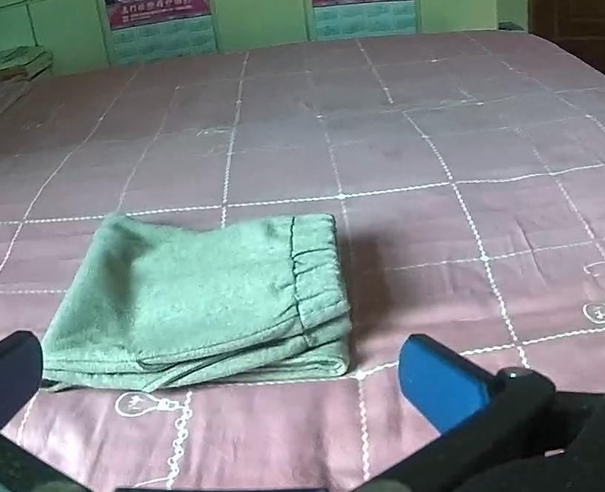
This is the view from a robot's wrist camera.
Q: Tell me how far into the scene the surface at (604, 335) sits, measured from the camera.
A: Around 18.7 in.
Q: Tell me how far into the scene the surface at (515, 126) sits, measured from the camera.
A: Around 34.6 in.
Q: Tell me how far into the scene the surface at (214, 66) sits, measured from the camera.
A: Around 53.2 in.
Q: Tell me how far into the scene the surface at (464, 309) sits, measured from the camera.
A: Around 21.2 in.
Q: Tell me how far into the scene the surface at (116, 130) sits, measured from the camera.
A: Around 41.1 in.
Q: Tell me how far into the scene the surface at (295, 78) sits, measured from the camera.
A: Around 47.6 in.
